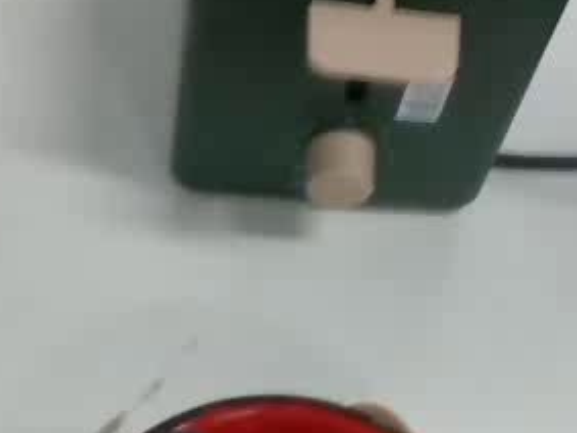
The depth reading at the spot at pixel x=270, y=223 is 531 mm.
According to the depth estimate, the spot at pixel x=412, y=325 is 517 mm from the camera.
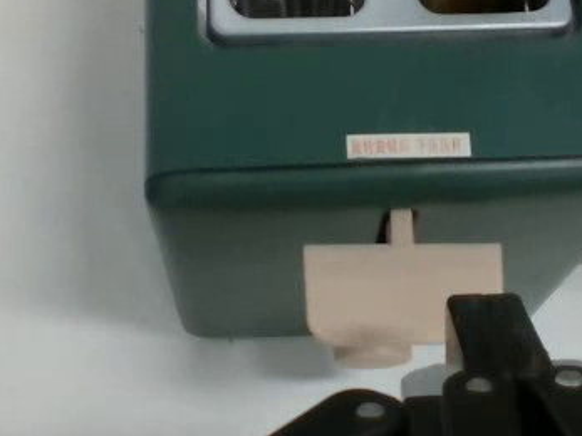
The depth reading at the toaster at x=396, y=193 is 245 mm.
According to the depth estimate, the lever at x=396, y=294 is 247 mm from the camera.
